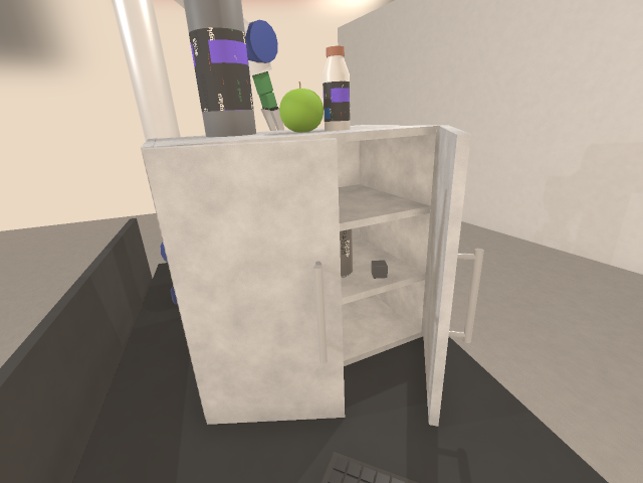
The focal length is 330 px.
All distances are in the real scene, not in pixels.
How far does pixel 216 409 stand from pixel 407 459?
294 millimetres

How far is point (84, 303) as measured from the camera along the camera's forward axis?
25.07 inches

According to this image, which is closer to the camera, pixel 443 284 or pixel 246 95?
pixel 443 284

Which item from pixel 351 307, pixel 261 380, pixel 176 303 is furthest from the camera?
pixel 176 303

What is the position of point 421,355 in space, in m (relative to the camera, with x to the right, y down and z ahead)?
(0.200, 0.228, 0.650)

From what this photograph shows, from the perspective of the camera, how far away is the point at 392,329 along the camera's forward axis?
71.2 cm

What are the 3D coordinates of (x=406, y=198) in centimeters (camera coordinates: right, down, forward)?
(17.2, -8.6, 65.7)

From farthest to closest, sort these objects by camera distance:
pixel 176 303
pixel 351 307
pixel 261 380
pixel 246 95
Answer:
pixel 176 303 > pixel 351 307 > pixel 246 95 > pixel 261 380

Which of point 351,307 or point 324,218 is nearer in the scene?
point 324,218

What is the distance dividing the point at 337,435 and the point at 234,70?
589 mm

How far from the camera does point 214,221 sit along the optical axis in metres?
0.401

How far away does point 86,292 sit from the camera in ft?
2.139

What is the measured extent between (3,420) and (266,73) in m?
0.908

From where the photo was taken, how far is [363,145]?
0.764 meters

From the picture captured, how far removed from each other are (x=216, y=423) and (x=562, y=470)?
0.498 meters

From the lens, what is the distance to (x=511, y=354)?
1723mm

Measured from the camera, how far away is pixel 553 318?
1.997 meters

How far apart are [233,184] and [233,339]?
0.731ft

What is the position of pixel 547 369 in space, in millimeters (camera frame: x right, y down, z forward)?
(1119, 635, 1613)

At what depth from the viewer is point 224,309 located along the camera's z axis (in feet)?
1.464

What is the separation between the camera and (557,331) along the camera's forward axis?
188.0 centimetres

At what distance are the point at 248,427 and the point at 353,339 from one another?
0.865 ft
